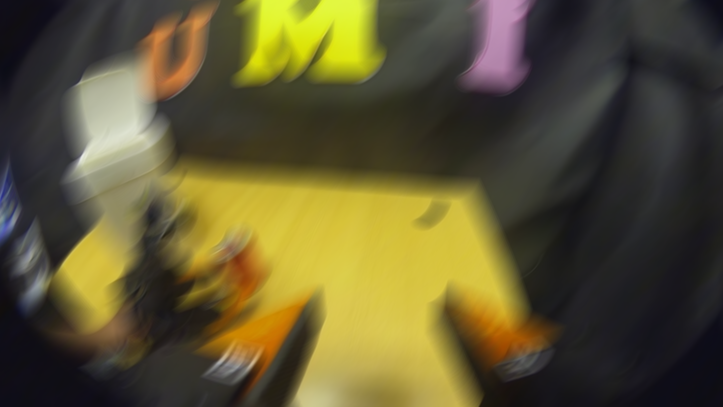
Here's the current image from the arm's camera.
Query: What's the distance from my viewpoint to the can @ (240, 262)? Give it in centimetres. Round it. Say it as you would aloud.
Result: Thirty-six centimetres
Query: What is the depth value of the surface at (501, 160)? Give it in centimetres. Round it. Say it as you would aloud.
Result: Sixty centimetres
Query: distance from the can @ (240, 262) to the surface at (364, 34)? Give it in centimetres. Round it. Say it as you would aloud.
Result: Fifty-seven centimetres
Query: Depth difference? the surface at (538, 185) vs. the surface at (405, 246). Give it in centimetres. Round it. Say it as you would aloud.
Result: Nine centimetres
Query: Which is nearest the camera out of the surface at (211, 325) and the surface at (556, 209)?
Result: The surface at (211, 325)
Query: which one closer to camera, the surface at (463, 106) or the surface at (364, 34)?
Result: The surface at (364, 34)
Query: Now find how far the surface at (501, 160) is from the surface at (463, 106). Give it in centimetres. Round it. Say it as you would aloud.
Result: Twenty centimetres
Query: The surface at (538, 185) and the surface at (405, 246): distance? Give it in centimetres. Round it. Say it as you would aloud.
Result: Forty-six centimetres
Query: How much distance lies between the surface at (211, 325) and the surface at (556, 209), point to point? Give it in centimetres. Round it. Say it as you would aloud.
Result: Ninety centimetres
